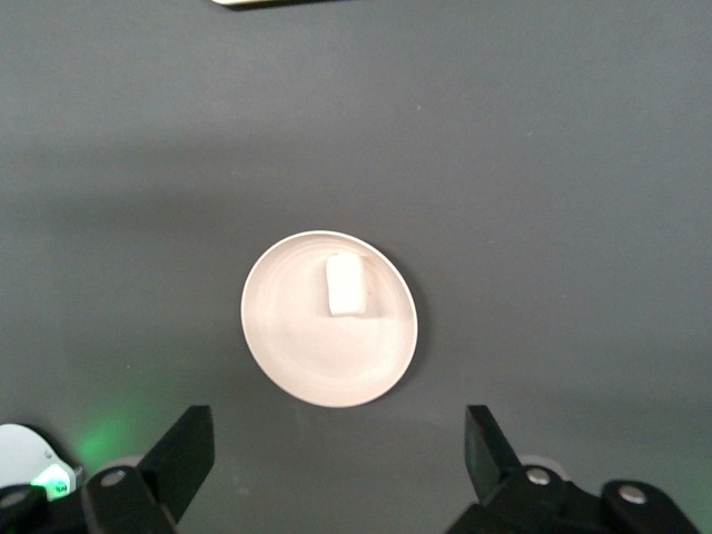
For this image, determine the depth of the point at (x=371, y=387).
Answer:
469 millimeters.
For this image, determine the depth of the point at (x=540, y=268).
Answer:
422 millimeters.
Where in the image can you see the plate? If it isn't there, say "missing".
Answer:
(x=313, y=357)
